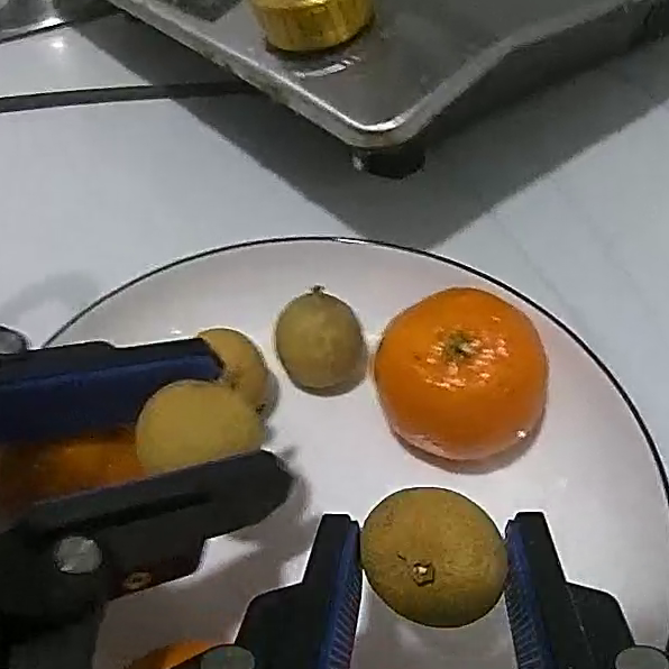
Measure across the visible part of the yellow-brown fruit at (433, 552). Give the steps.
Real size: about 2.4 cm
Edge pixels: (433, 488), (433, 628)
Size in the image = 628 - 488 = 140 px
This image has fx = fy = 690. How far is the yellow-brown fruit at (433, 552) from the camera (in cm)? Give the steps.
Distance from the camera = focal length * real size / size in the image = 690 * 2.4 / 140 = 11.8 cm
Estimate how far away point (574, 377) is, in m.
0.180
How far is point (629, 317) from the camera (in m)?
0.234
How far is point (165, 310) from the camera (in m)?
0.189
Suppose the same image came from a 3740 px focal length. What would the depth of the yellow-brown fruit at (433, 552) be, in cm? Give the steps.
Distance from the camera = focal length * real size / size in the image = 3740 * 2.4 / 140 = 64.1 cm
